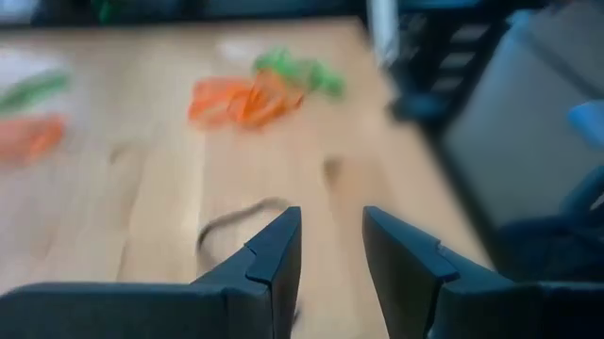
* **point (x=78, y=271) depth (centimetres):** 18.8
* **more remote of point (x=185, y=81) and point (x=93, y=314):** point (x=185, y=81)
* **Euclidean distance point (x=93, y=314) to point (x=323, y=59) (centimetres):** 36.3
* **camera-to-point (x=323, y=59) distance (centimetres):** 36.2
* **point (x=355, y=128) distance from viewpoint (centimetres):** 28.3
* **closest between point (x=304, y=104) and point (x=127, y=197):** point (x=127, y=197)
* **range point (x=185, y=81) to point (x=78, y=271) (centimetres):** 21.0
